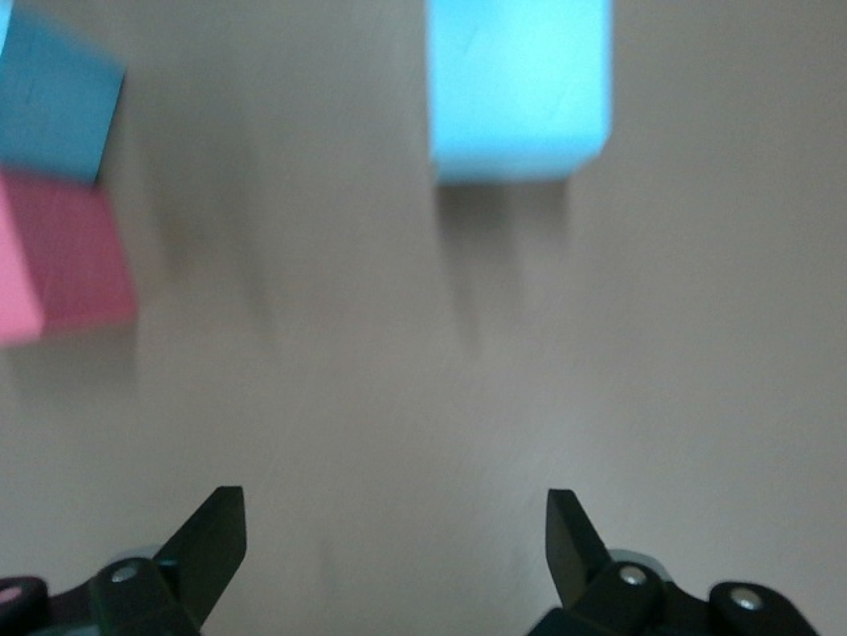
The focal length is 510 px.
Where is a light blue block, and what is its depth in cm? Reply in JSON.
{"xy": [519, 66], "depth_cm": 17.2}
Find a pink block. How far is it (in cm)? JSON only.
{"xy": [66, 278], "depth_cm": 20.4}
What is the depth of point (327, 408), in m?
0.249
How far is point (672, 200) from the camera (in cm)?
23.2
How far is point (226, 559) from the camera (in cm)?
13.8
